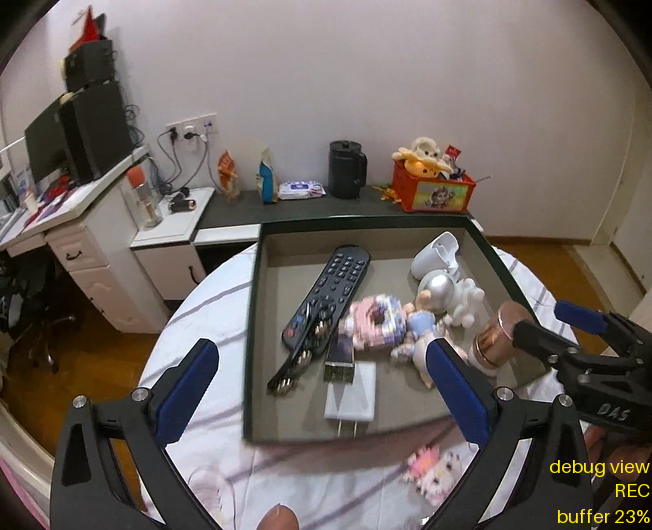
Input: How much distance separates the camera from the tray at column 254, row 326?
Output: Approximately 20.7 centimeters
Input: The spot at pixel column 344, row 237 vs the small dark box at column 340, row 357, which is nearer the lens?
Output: The small dark box at column 340, row 357
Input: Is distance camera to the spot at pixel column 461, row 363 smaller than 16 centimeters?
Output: Yes
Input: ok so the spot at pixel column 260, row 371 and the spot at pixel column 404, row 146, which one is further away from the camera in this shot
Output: The spot at pixel column 404, row 146
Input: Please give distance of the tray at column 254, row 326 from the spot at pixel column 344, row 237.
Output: Approximately 15.9 centimeters
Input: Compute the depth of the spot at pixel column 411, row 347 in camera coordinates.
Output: Approximately 20.7 centimeters
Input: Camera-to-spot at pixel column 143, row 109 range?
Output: Approximately 73.7 centimeters
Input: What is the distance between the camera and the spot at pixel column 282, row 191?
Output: Approximately 101.9 centimeters
